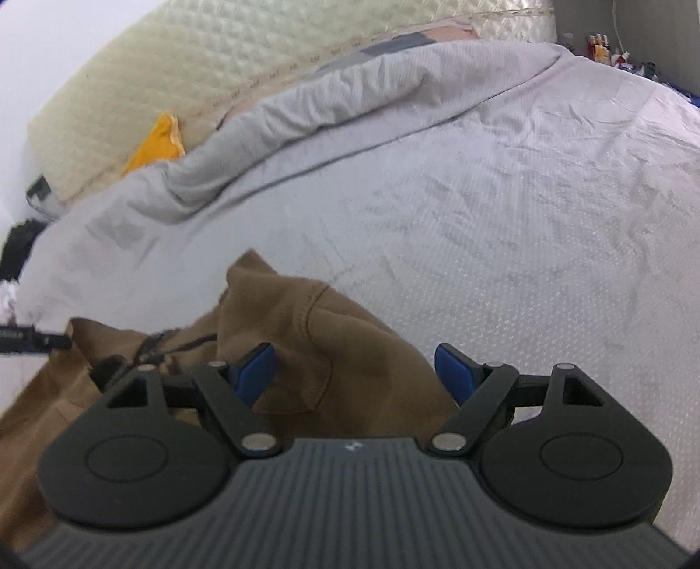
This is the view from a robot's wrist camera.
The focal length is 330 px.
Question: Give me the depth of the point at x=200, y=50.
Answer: 25.3 in.

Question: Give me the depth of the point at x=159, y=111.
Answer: 28.0 in.

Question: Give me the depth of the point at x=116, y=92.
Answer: 25.3 in.

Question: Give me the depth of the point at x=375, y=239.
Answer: 12.8 in.

